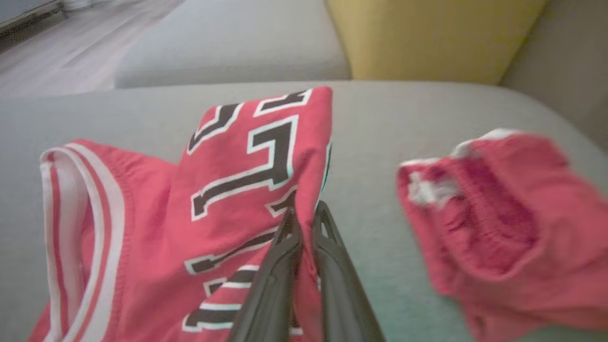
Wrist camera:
- point (144, 301) depth (from camera): 10.5 centimetres
- farther one between the garment at (157, 213) and point (539, 89): Point (539, 89)
- distance from the garment at (157, 213) to point (116, 118): 25.7 centimetres
- estimated depth of point (202, 218): 10.3 centimetres
- camera range to point (80, 242): 13.6 centimetres
- point (497, 153) distance to camera: 15.6 centimetres
- point (116, 118) range from camera: 29.4 centimetres
- range to point (207, 216): 10.1 centimetres
